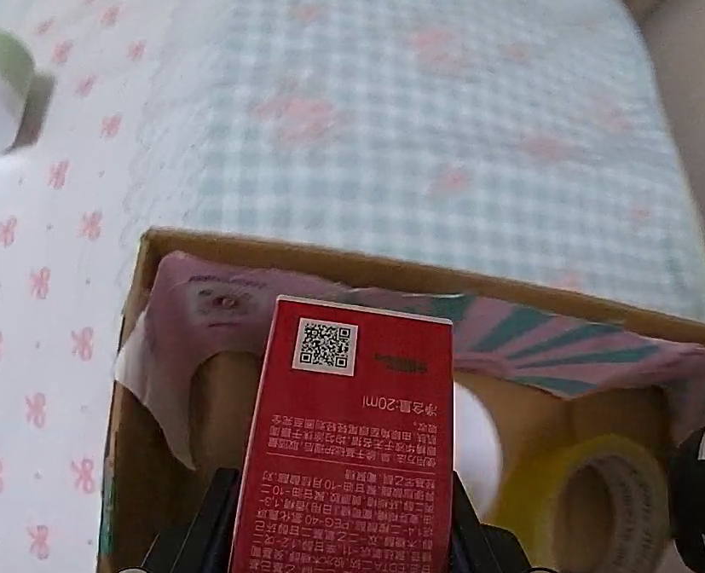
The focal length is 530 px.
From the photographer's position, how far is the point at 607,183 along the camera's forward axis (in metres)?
0.327

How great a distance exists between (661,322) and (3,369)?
0.283 m

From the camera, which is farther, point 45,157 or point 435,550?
point 45,157

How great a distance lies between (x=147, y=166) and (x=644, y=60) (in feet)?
1.452

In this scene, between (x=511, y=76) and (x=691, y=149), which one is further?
(x=691, y=149)

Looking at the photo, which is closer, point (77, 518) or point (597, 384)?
point (77, 518)

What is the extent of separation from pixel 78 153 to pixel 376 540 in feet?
0.782

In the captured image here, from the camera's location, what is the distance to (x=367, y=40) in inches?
12.06

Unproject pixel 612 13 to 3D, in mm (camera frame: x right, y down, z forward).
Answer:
(255, -281, 425)

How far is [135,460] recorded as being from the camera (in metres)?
0.135

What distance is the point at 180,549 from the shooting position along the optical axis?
78mm

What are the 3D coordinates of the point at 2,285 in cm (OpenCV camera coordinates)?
(-16.4, -0.6, 20.8)

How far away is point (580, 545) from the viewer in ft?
0.776

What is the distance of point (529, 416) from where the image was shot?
249 millimetres

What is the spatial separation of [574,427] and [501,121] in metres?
0.190

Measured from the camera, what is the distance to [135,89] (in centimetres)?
25.5

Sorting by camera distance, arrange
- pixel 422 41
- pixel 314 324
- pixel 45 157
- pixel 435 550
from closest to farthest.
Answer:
pixel 435 550
pixel 314 324
pixel 45 157
pixel 422 41

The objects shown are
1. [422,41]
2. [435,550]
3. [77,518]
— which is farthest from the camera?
[422,41]

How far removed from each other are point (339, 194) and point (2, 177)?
176mm

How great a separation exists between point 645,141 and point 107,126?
0.378 metres

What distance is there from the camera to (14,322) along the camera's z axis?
0.671ft

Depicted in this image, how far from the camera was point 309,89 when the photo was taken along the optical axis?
0.920 ft

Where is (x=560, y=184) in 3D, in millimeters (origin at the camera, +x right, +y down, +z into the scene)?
(131, -68, 311)
